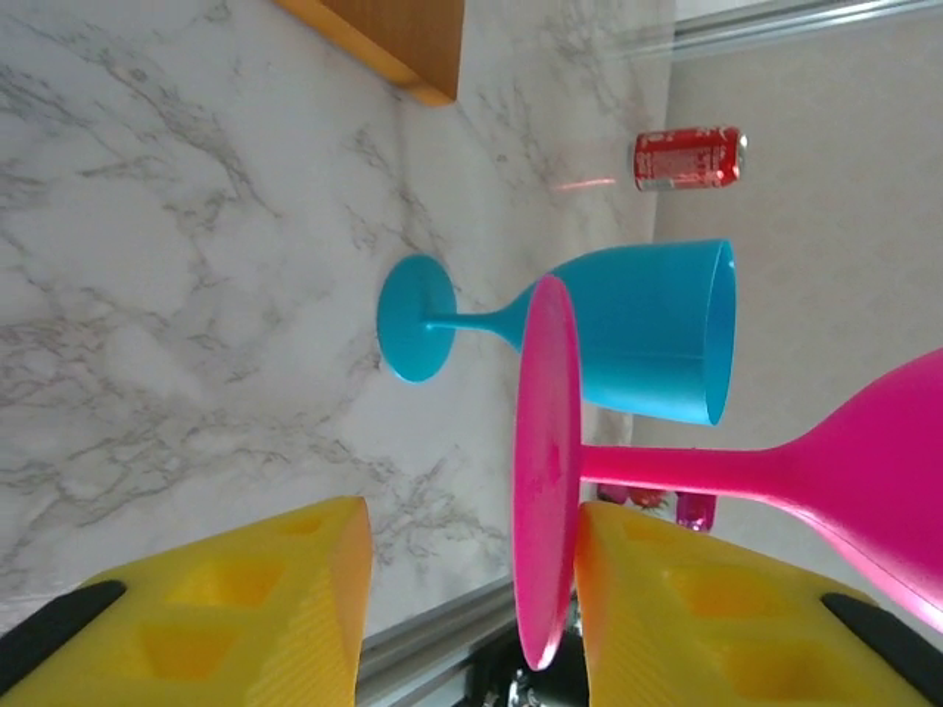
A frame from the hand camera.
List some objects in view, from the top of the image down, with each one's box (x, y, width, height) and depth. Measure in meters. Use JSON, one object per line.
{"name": "brown wooden block", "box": [276, 0, 188, 106], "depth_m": 0.286}
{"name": "red soda can", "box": [632, 127, 115, 64], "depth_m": 0.597}

